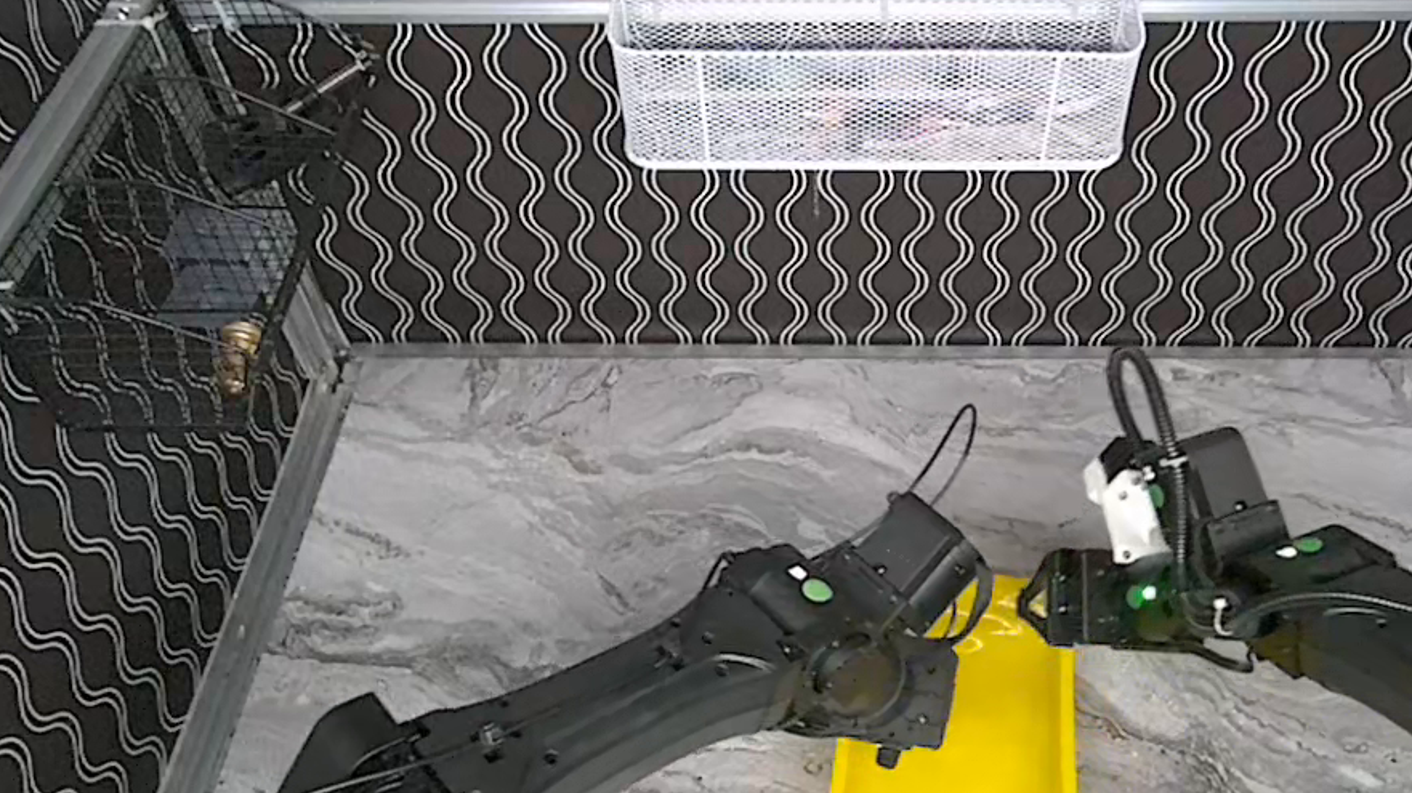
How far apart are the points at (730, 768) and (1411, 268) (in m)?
0.827
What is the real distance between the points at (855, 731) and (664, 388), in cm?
55.1
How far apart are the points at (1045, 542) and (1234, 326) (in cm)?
35.8
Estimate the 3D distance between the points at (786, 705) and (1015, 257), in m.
0.714
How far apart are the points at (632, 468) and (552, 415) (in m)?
0.113
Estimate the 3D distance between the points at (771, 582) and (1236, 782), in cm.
51.5
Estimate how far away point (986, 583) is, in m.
0.686
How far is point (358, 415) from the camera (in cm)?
119.4
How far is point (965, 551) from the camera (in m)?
0.675
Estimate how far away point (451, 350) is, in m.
1.266
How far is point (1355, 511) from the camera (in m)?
1.109
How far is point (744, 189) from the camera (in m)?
1.131
